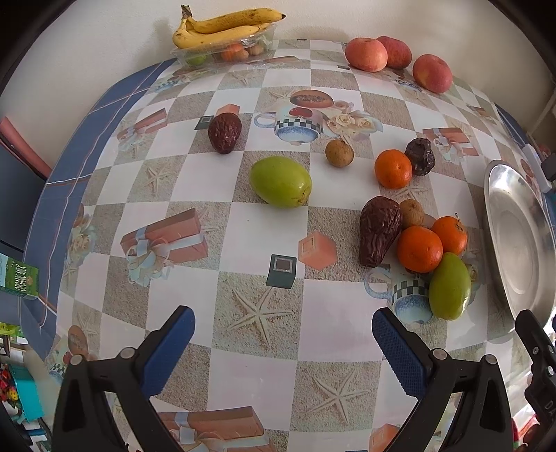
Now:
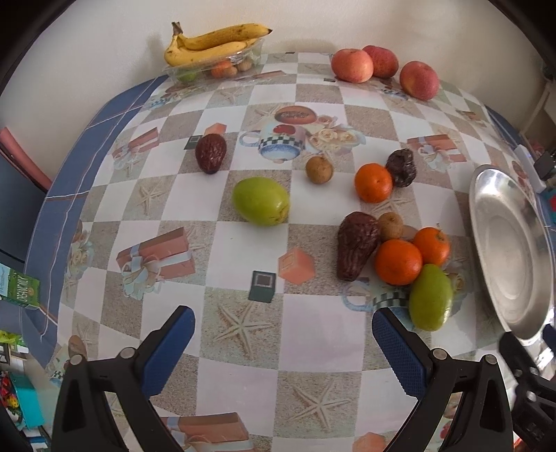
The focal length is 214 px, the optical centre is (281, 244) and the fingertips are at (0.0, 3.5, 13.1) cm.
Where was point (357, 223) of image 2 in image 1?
[381, 207]
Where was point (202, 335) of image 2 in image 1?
[215, 324]
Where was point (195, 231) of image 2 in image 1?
[208, 212]
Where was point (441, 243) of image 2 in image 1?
[460, 233]
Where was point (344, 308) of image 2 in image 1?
[366, 295]
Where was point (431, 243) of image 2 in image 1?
[450, 232]
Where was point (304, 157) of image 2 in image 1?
[323, 140]
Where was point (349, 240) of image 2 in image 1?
[373, 225]
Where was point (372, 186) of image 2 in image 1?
[394, 171]
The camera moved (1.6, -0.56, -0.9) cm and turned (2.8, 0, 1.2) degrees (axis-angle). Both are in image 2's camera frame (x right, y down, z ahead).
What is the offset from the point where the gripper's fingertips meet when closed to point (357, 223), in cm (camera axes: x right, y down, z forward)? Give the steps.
In image 1: (381, 207)
Lens distortion: too large to triangulate
Depth ≈ 15.5 cm
Right of the camera ≈ 5.8 cm
Down from the camera ≈ -1.6 cm
From the fingertips = (right, down, depth) − fingertips = (5.8, -1.6, 15.5) − (0.0, 3.5, 13.1) = (5.8, -5.1, 2.4) cm
Between the fingers? no
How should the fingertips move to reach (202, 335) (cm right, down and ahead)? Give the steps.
In image 1: (215, 324)
Lens distortion: too large to triangulate
Depth ≈ 15.8 cm
Right of the camera ≈ -6.5 cm
Down from the camera ≈ 7.5 cm
From the fingertips = (right, down, depth) − fingertips = (-6.5, 7.5, 15.8) − (0.0, 3.5, 13.1) = (-6.5, 4.0, 2.7) cm
Between the fingers? no
